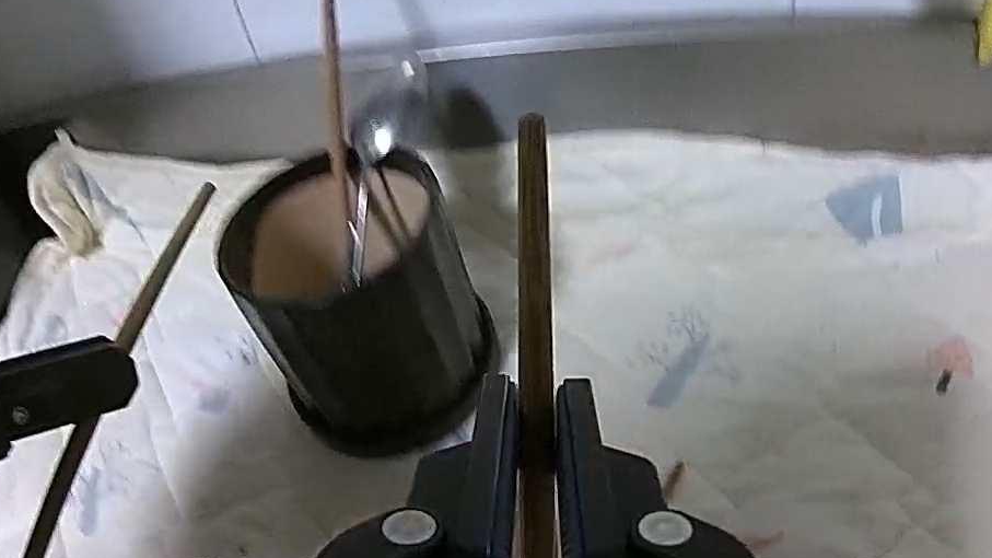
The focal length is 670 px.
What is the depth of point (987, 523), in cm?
21.8
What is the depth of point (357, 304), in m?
0.245
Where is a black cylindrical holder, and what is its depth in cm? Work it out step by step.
Position in the image: (383, 361)
Edges: (268, 351), (460, 254)
Span in pixels = √((460 - 268)² + (351 - 254)²) = 215 px
Real span ≈ 9.3 cm
Distance = focal length · real span / span in pixels = 670 · 9.3 / 215 = 29.0 cm
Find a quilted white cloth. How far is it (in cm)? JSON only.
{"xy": [960, 376], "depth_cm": 27.4}
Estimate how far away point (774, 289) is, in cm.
33.6
